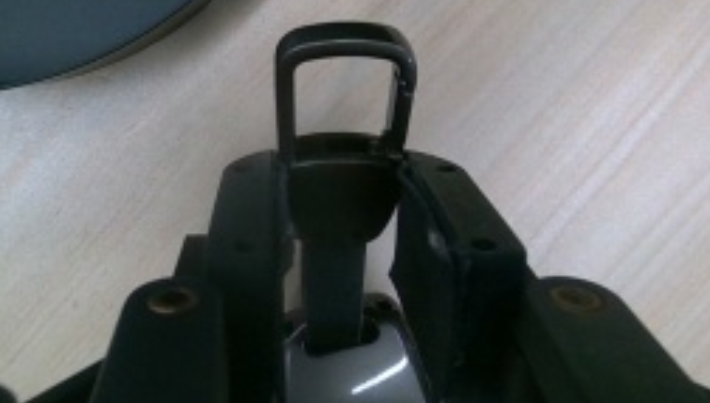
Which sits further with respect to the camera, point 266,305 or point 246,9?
point 246,9

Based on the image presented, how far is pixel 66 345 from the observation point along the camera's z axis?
14.1 centimetres

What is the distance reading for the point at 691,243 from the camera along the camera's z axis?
173mm

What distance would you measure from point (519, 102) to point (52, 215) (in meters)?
0.12

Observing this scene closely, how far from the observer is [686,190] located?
0.17 meters

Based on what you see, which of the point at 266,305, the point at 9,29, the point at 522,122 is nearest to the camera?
the point at 266,305

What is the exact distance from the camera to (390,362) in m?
0.10

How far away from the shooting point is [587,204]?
164 millimetres

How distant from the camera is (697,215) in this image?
6.77 inches

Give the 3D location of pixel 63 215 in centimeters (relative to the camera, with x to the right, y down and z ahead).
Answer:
(-6.7, 0.3, 13.4)

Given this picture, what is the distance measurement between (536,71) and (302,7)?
0.195ft

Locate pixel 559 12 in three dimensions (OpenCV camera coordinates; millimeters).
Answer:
(49, -46, 151)

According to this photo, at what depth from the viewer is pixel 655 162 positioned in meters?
0.17

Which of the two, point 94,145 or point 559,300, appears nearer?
point 559,300

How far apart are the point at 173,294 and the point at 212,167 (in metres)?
0.07

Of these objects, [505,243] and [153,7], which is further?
[153,7]

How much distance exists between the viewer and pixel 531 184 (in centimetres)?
15.9

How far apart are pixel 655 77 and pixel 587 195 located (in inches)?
1.33

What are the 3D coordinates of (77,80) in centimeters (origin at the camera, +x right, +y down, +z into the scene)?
(-6.2, -2.7, 12.8)

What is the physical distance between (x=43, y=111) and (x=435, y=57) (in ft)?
0.30

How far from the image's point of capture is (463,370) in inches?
3.19

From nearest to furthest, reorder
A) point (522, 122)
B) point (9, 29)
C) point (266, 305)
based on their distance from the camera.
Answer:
point (266, 305), point (9, 29), point (522, 122)

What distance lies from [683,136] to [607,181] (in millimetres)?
23
